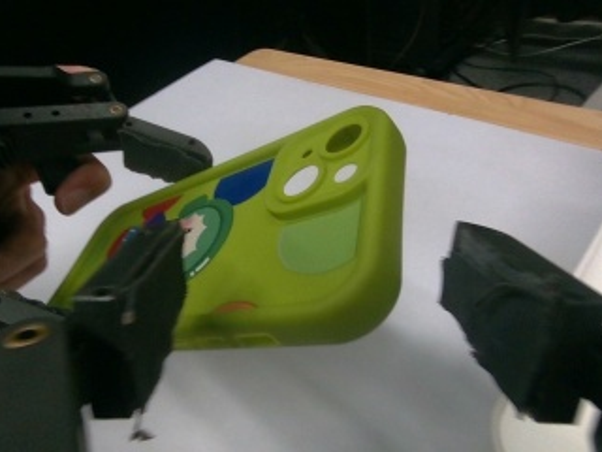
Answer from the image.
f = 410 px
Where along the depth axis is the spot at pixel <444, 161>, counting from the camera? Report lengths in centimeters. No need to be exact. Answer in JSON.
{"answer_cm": 39}
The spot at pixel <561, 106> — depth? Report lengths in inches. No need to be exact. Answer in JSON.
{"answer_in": 18}
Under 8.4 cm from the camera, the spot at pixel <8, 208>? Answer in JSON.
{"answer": false}
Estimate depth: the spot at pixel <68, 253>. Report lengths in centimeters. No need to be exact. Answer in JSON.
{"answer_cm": 38}
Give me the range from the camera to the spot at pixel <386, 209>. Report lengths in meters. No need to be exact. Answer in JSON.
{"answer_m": 0.10}
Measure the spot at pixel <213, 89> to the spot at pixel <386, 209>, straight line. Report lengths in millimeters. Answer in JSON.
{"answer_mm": 539}
